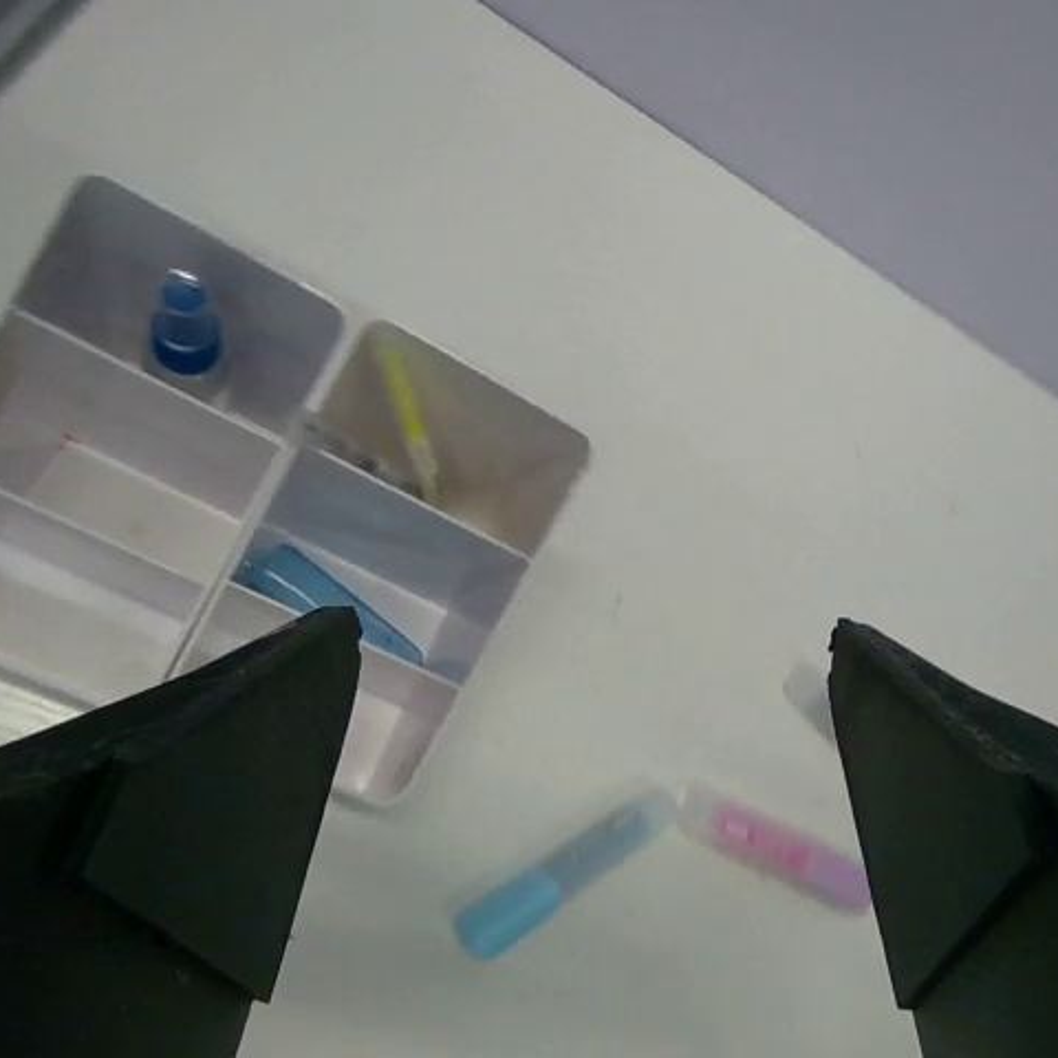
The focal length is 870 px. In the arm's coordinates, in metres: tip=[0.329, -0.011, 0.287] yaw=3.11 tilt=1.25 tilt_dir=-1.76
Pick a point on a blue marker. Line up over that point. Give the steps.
Blue marker: at (523, 904)
Where the gripper would land: (341, 754)
Gap right in the picture ≈ 0.083 m
Gap up in the picture ≈ -0.062 m
Picture right, in the arm's axes = (cos(yaw), sin(yaw)) = (cos(3.11), sin(3.11)) = (-1.000, 0.032)
Picture up, in the arm's axes = (-sin(yaw), cos(yaw)) = (-0.032, -1.000)
Move = gap right · picture right + gap up · picture up = 0.083 · (-1.000, 0.032) + (-0.062) · (-0.032, -1.000) = (-0.081, 0.065) m
New position = tip + move = (0.329, -0.011) + (-0.081, 0.065) = (0.248, 0.054) m
Length of the move = √((-0.081)² + 0.065²) = 0.104 m
Lined up to begin with (within 0.02 m)? 0.104 ≥ 0.02, so no
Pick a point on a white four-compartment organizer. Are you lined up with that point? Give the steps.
White four-compartment organizer: at (98, 501)
Where the gripper would land: (341, 754)
Gap right in the picture ≈ -0.113 m
Gap up in the picture ≈ 0.097 m
Picture right, in the arm's axes = (cos(yaw), sin(yaw)) = (cos(3.11), sin(3.11)) = (-1.000, 0.032)
Picture up, in the arm's axes = (-sin(yaw), cos(yaw)) = (-0.032, -1.000)
Move = gap right · picture right + gap up · picture up = -0.113 · (-1.000, 0.032) + 0.097 · (-0.032, -1.000) = (0.110, -0.101) m
New position = tip + move = (0.329, -0.011) + (0.110, -0.101) = (0.439, -0.112) m
Length of the move = √(0.110² + (-0.101)²) = 0.149 m
Lined up (within 0.02 m)? 0.149 ≥ 0.02, so no
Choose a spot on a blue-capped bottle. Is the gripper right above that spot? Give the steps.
Blue-capped bottle: at (186, 329)
Where the gripper would land: (341, 754)
Gap right in the picture ≈ -0.083 m
Gap up in the picture ≈ 0.122 m
Picture right, in the arm's axes = (cos(yaw), sin(yaw)) = (cos(3.11), sin(3.11)) = (-1.000, 0.032)
Picture up, in the arm's axes = (-sin(yaw), cos(yaw)) = (-0.032, -1.000)
Move = gap right · picture right + gap up · picture up = -0.083 · (-1.000, 0.032) + 0.122 · (-0.032, -1.000) = (0.079, -0.125) m
New position = tip + move = (0.329, -0.011) + (0.079, -0.125) = (0.408, -0.136) m
Length of the move = √(0.079² + (-0.125)²) = 0.148 m
Lined up (within 0.02 m)? 0.148 ≥ 0.02, so no
